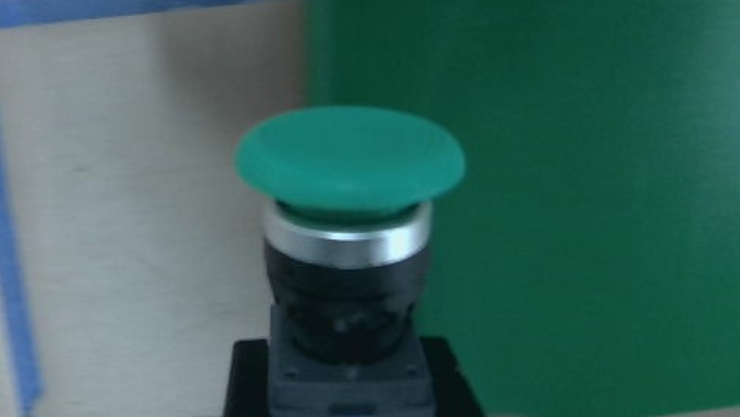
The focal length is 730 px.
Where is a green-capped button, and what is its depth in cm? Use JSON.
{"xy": [325, 160], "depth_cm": 14.0}
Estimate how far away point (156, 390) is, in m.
0.295
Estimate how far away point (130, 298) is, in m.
0.284
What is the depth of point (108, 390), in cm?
29.3
